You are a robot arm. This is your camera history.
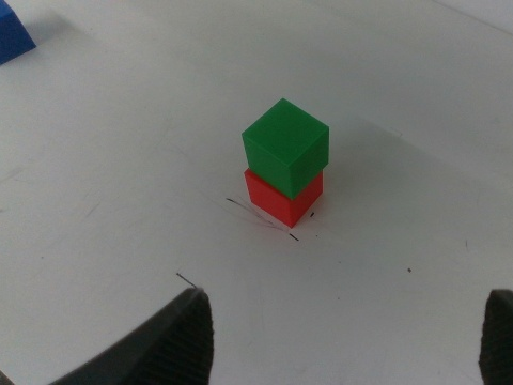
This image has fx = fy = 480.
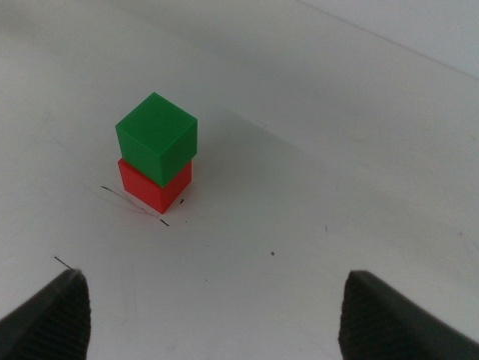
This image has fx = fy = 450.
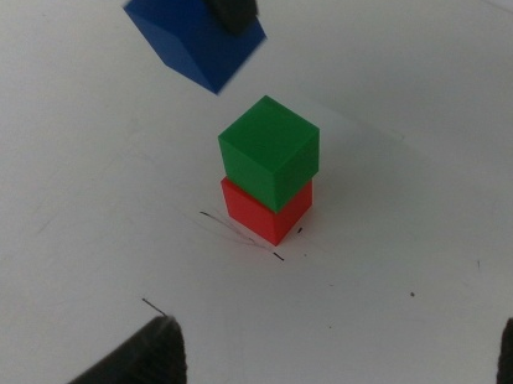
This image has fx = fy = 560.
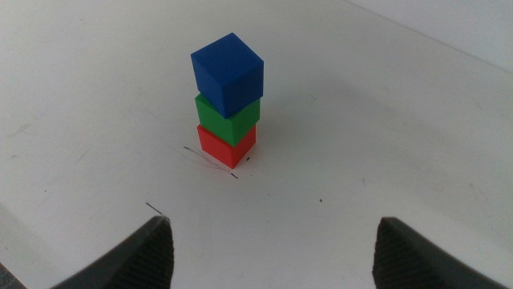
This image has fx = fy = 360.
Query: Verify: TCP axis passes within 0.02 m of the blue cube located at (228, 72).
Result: no
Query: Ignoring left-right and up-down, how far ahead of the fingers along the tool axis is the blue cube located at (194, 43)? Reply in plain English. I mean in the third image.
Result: Around 0.197 m to go.
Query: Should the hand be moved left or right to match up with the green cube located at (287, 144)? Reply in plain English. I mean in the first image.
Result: Left, I think.
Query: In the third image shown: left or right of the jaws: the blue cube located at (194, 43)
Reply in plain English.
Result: For the blue cube located at (194, 43), it's left.
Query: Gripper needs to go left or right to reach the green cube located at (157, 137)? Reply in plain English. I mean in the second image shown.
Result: Looks like left.
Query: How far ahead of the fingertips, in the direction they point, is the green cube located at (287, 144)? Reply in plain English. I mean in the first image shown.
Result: Approx. 0.259 m.
